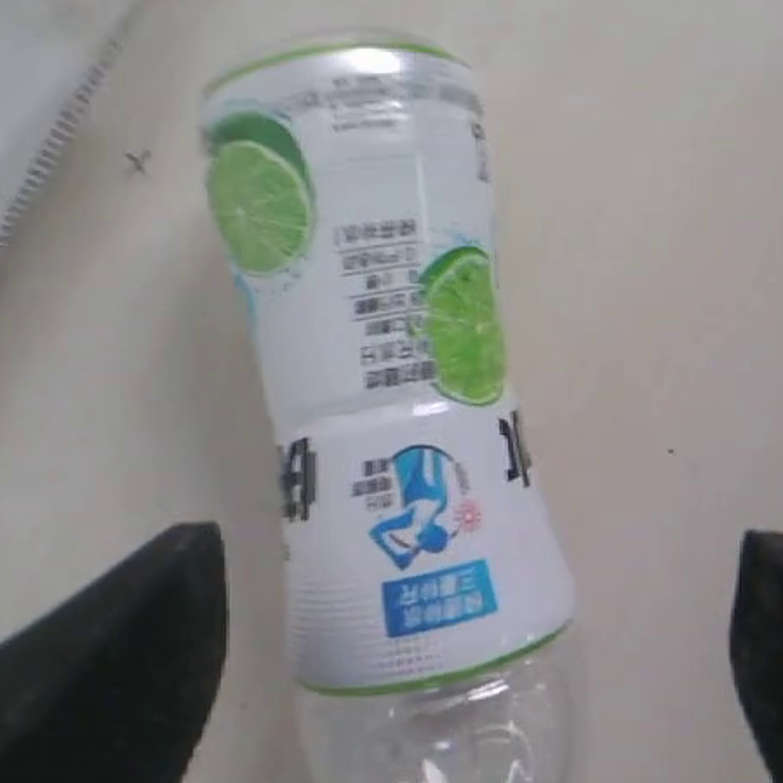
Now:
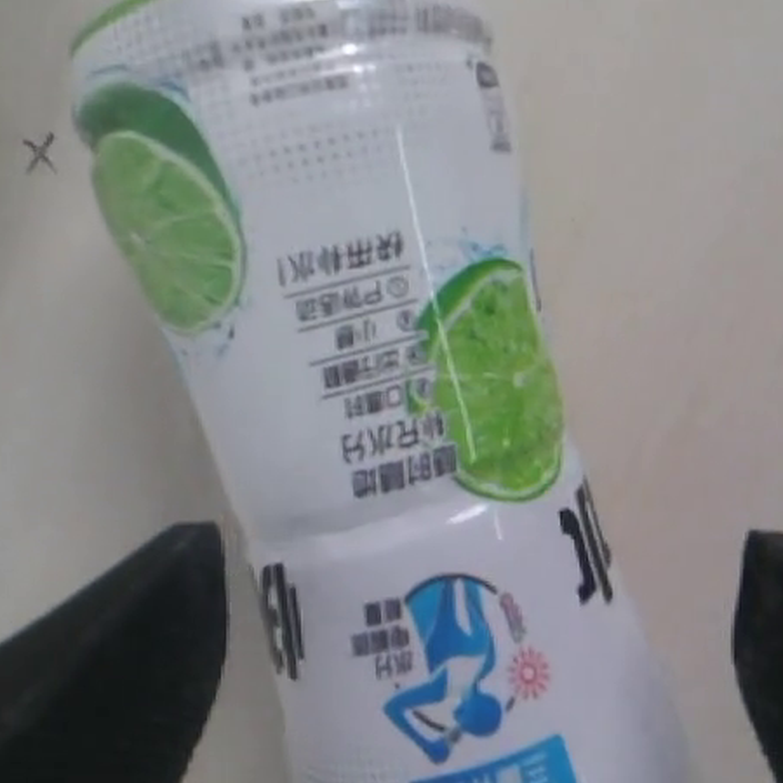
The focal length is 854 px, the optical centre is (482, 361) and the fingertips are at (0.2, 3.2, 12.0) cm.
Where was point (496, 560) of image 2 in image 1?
[454, 440]
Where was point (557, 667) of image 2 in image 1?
[487, 515]
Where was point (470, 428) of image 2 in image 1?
[446, 352]
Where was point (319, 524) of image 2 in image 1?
[337, 408]
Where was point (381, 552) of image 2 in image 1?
[379, 427]
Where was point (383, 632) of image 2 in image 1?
[374, 480]
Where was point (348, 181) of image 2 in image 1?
[386, 184]
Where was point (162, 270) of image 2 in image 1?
[254, 232]
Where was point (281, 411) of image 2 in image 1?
[320, 328]
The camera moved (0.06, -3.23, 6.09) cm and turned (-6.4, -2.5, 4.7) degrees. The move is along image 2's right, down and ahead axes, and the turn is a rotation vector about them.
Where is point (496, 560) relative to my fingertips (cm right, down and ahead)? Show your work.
Same point in image 1: (454, 440)
Lens distortion: small
Corrected for the turn = (454, 440) rotated by (6.4, 2.5, -4.7) degrees = (494, 345)
Disparity in y = 345 − 560 = -215 px
Pixels from centre = 345 − 361 = -16 px
Depth = (focal length × move down − pixels from centre × move ahead) / disparity = (854 × (-3.23) − (-16) × 6.09) / (-215) = (-2758.42 − (-97.44)) / (-215) = -2660.98 / (-215) = 12.4 cm
Right of the camera = (x − centre x) × depth / focal length = (496 − 482) × 12.4 / 854 = 0.2 cm
Down from the camera = (y − centre y) × depth / focal length = (560 − 361) × 12.4 / 854 = 2.9 cm
Offset = (right, down, depth) − fingertips = (0.2, 2.9, 12.4) − (0.2, 3.2, 12.0) = (0.0, -0.3, 0.4) cm
If I closed now, would that point be between the fingertips? maybe
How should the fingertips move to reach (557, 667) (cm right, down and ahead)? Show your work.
Same point in image 1: (487, 515)
Lens distortion: small
Corrected for the turn = (487, 515) rotated by (6.4, 2.5, -4.7) degrees = (533, 416)
Disparity in y = 416 − 667 = -251 px
Pixels from centre = 416 − 361 = 55 px
Depth = (focal length × move down − pixels from centre × move ahead) / disparity = (854 × (-3.23) − 55 × 6.09) / (-251) = (-2758.42 − 334.95) / (-251) = -3093.37 / (-251) = 12.3 cm
Right of the camera = (x − centre x) × depth / focal length = (557 − 482) × 12.3 / 854 = 1.1 cm
Down from the camera = (y − centre y) × depth / focal length = (667 − 361) × 12.3 / 854 = 4.4 cm
Offset = (right, down, depth) − fingertips = (1.1, 4.4, 12.3) − (0.2, 3.2, 12.0) = (0.9, 1.2, 0.3) cm
If I closed now, would that point be between the fingertips? maybe
